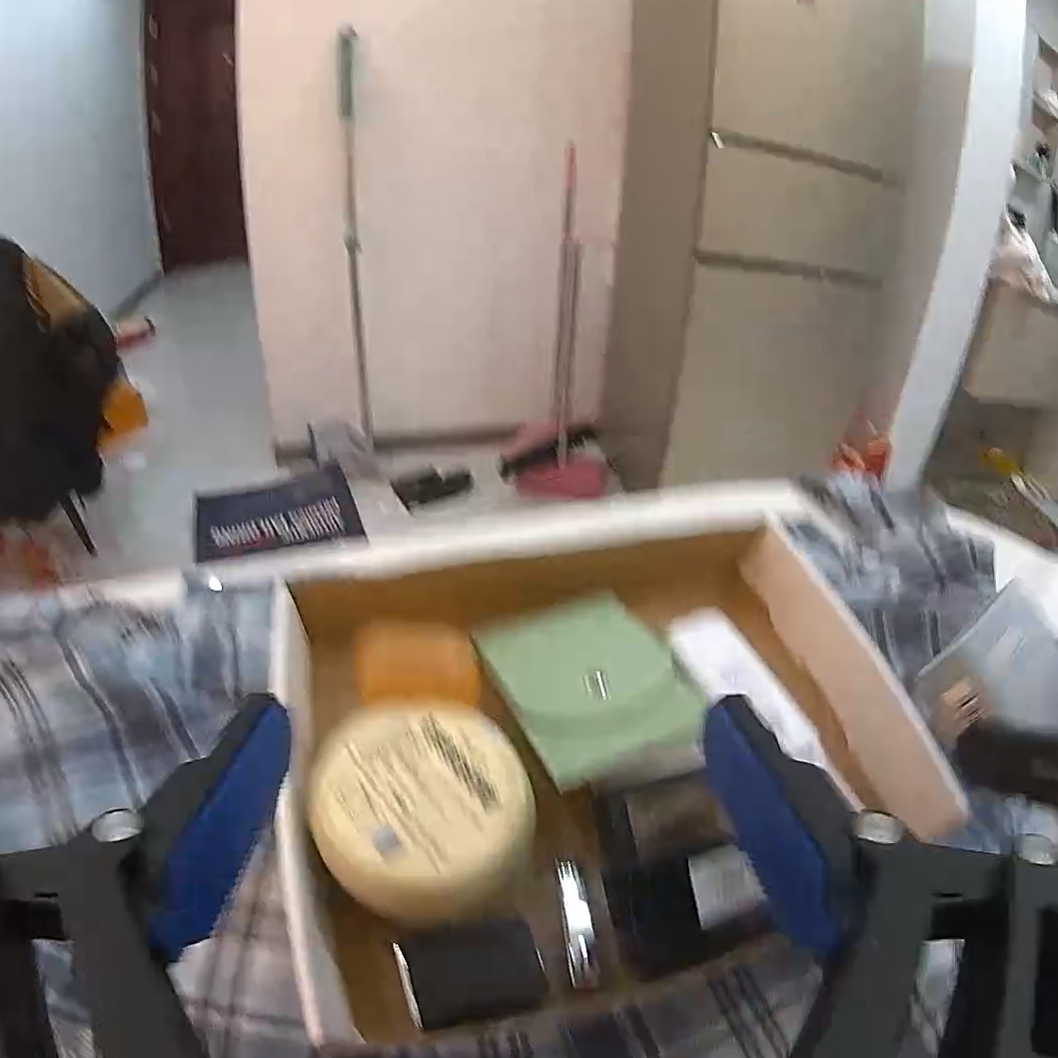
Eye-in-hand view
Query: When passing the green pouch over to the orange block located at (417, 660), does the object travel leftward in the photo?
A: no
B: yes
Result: B
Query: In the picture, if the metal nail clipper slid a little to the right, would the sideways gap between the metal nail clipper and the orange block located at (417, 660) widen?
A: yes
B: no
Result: A
